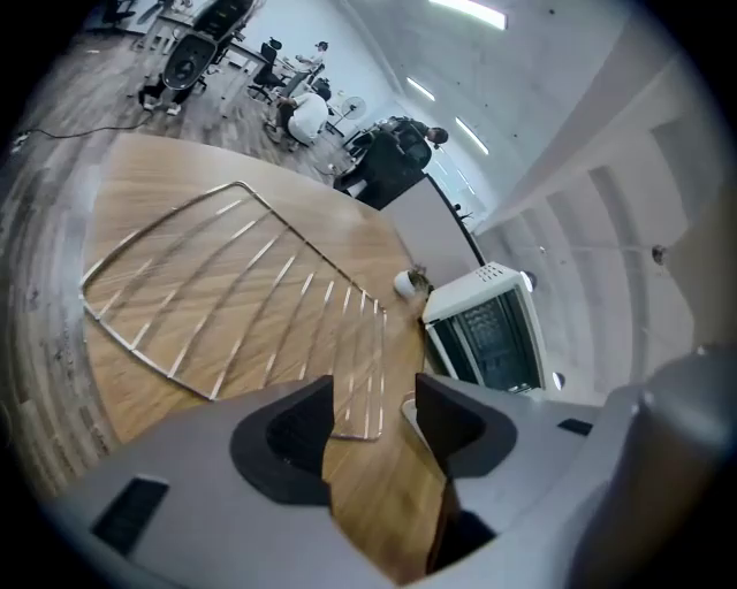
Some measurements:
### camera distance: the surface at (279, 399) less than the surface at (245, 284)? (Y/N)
Y.

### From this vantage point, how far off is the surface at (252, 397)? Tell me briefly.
2.6 in from the camera.

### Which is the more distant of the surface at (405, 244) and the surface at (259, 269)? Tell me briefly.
It's the surface at (405, 244).

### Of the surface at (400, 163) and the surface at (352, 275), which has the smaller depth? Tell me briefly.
The surface at (352, 275) is nearer the lens.

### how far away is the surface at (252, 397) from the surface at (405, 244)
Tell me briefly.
Close to 28.9 in.

